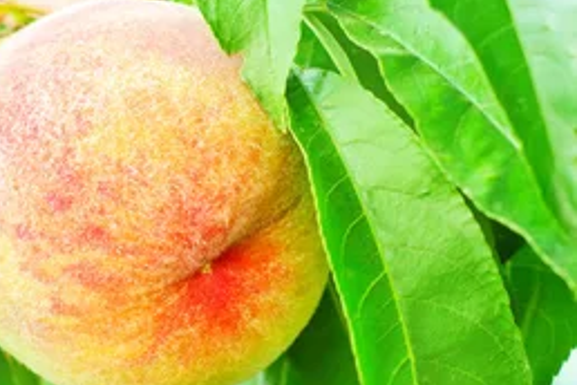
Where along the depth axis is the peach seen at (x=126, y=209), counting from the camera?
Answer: 0.449 meters or so.
